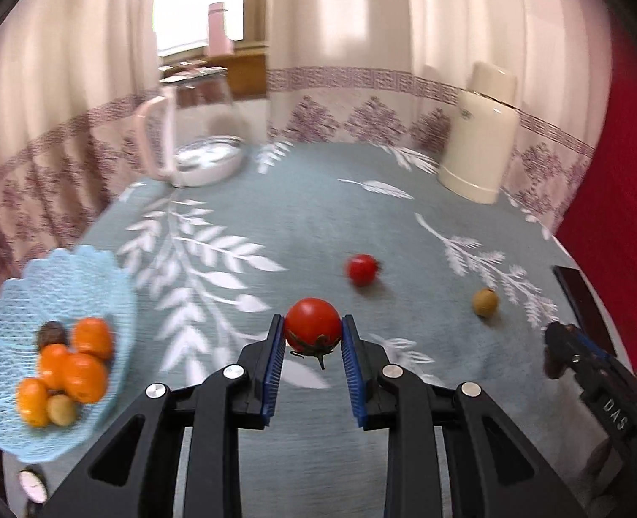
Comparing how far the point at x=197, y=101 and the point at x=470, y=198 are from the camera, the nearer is the point at x=197, y=101.
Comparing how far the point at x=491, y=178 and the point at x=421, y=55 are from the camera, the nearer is the point at x=491, y=178.
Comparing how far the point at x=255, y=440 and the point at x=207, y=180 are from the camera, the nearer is the point at x=255, y=440.
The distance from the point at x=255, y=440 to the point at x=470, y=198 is 46 centimetres.
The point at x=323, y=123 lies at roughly 55 centimetres from the camera.
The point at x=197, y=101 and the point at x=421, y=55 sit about 51 centimetres from each other.
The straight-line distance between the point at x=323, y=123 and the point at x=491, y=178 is 39 centimetres.
